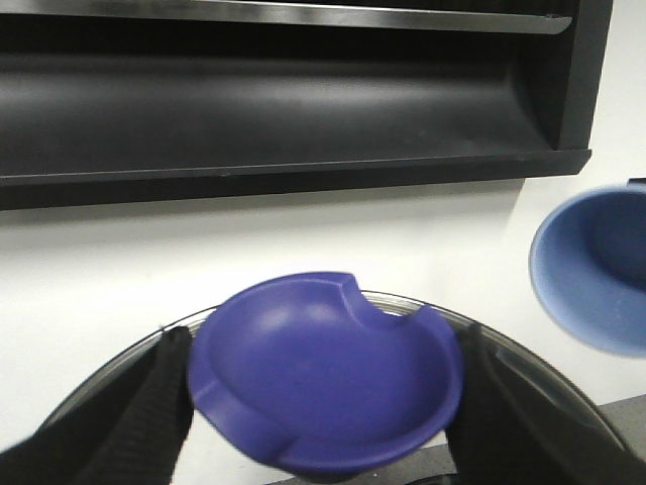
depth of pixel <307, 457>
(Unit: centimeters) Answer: 8.0 cm
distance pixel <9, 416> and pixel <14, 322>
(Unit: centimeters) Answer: 8.5 cm
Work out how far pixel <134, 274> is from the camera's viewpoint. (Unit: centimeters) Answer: 41.3 cm
